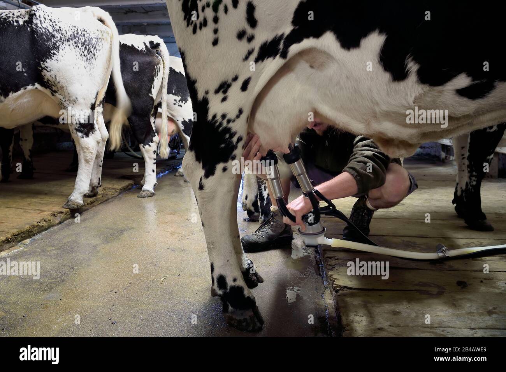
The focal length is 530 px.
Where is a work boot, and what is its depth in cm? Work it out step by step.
Position in the image: (268, 234)
Endpoints: (242, 248), (289, 225)
Apparent span = √((289 - 242)² + (248 - 225)²) = 52 px
Real span ≈ 24.4 cm
Distance from the camera = focal length × real span / apparent span = 530 × 24.4 / 52 = 248.7 cm
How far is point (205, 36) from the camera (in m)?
1.761
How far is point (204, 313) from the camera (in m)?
1.897
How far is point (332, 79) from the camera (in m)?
1.665
